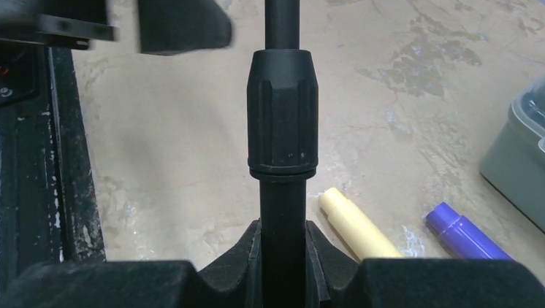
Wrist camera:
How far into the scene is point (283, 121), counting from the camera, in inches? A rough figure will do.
The depth is 4 in.
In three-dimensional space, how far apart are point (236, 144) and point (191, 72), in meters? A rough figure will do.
My estimate is 0.15 m.
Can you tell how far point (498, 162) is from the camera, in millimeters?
Somewhere near 299 mm.
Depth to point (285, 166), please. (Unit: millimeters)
About 101 mm from the camera.
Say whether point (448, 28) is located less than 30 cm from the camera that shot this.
no
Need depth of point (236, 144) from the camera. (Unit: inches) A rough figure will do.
15 in.
